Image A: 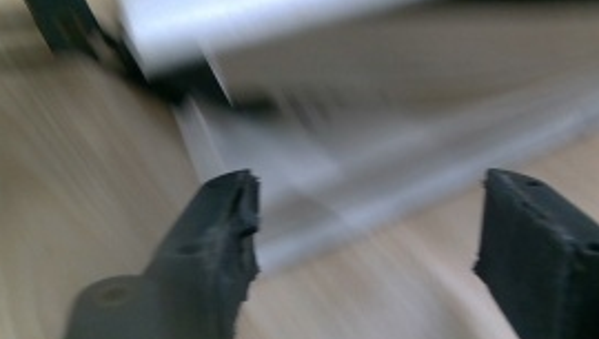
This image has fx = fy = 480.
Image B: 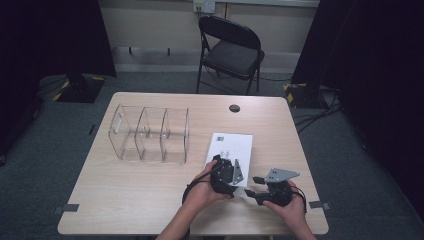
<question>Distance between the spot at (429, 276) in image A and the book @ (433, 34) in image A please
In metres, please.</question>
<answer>0.099 m</answer>
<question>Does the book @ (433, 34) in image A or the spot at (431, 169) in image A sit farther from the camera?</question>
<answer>The book @ (433, 34) in image A</answer>
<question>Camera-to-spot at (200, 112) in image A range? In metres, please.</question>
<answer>0.171 m</answer>
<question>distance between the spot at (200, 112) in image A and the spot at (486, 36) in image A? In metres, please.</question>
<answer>0.111 m</answer>
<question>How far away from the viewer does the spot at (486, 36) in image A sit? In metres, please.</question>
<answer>0.182 m</answer>
